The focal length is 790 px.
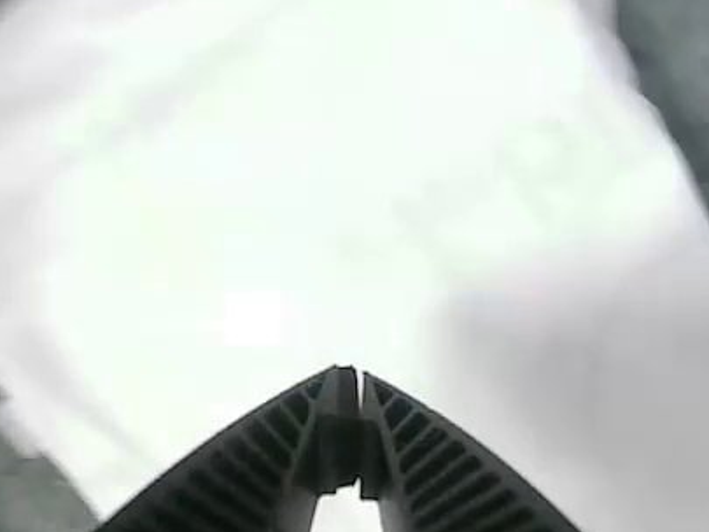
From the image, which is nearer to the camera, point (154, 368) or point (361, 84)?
point (361, 84)

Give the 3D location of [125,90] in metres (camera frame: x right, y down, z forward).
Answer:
(-0.046, -0.036, 0.165)

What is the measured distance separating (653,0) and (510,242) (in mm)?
58

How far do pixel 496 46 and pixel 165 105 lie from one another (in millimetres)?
69

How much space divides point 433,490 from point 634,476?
0.374 feet

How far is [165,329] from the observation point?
0.18 m

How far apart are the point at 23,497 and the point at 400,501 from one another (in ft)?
0.44

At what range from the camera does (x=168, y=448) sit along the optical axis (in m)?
0.20

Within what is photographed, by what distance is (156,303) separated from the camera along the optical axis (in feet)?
0.59

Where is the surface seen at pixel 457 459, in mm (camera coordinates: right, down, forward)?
(14, 27, 109)

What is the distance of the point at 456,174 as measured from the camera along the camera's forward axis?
0.553 feet

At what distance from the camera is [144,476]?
199 mm

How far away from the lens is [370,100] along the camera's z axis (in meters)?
0.16

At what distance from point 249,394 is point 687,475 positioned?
112 mm

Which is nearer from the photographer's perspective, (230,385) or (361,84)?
(361,84)

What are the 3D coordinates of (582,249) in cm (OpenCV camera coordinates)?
(5.1, -0.4, 17.5)

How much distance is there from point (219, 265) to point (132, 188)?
0.080 feet

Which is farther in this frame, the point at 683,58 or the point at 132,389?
the point at 132,389

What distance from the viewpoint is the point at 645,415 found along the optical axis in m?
0.19

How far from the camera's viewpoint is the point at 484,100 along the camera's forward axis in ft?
0.54

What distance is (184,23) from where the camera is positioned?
15.9 centimetres
